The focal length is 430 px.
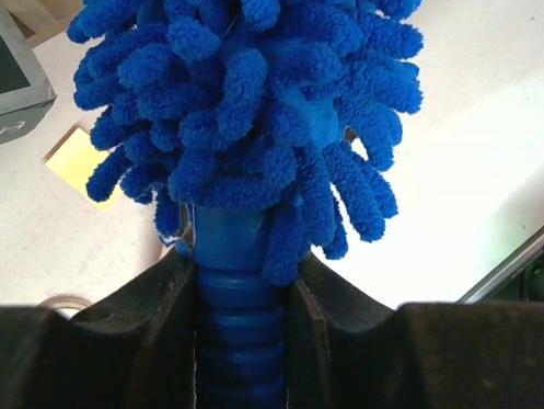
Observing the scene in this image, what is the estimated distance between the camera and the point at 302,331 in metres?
0.085

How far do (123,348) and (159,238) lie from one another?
41.4 centimetres

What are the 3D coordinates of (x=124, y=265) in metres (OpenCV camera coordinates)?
(-0.155, 0.064, 0.445)

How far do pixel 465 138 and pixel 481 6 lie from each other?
14.2 cm

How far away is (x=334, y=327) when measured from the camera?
63mm

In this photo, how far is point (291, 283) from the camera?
0.100m

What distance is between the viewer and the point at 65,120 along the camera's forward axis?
1.421 feet

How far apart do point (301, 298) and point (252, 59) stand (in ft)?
0.160

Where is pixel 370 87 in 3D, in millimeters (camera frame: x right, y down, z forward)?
(22, -27, 99)

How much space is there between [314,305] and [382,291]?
0.402 m

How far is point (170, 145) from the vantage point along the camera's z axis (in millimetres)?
98

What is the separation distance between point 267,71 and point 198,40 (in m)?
0.015

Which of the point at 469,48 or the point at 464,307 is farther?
the point at 469,48

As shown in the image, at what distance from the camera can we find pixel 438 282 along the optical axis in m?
0.467

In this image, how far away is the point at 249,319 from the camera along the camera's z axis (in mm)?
107

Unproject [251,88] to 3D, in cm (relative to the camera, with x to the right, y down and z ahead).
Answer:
(-0.4, -2.3, 8.5)

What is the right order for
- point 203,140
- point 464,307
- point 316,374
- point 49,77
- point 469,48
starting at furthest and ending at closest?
point 469,48 → point 49,77 → point 203,140 → point 316,374 → point 464,307

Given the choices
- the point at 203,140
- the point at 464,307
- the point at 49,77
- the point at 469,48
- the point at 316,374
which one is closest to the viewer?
the point at 464,307

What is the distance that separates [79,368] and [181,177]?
58mm

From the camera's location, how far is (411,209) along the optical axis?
0.462m

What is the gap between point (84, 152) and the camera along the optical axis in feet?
1.412

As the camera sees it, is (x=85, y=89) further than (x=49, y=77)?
No

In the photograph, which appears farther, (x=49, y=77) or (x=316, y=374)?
(x=49, y=77)
